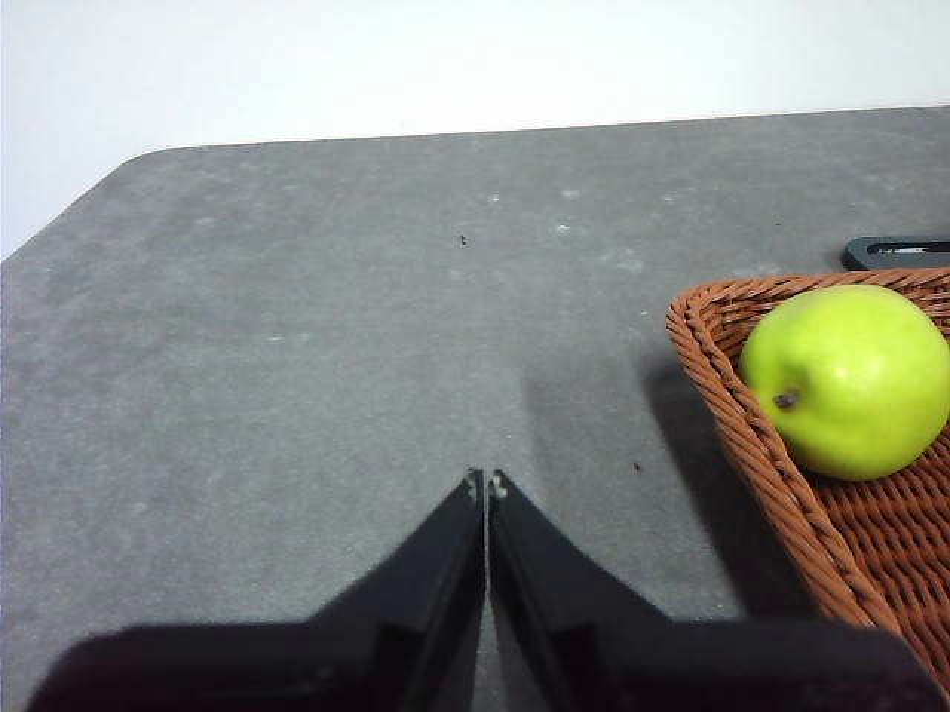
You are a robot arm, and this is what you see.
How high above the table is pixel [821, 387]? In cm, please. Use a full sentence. Relative to the table, the height of pixel [821, 387] is 6.7 centimetres.
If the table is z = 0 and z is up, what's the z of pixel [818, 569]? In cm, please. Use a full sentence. Relative to the table, the height of pixel [818, 569] is 6.3 centimetres.
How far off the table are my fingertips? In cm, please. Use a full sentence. The fingertips are 11.3 centimetres off the table.
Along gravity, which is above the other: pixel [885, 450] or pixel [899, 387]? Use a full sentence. Of pixel [885, 450] and pixel [899, 387], pixel [899, 387] is higher.
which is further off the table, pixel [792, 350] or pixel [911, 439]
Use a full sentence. The one that's higher is pixel [792, 350].
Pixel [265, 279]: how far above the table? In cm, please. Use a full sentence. Measured up from the table, pixel [265, 279] is at 0.0 centimetres.
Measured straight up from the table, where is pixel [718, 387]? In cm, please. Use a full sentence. Pixel [718, 387] is 6.5 centimetres above the table.
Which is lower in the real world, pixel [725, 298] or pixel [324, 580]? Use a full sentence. Of pixel [725, 298] and pixel [324, 580], pixel [324, 580] is lower.
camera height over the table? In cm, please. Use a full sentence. The lens's height over the table is 21.0 centimetres.
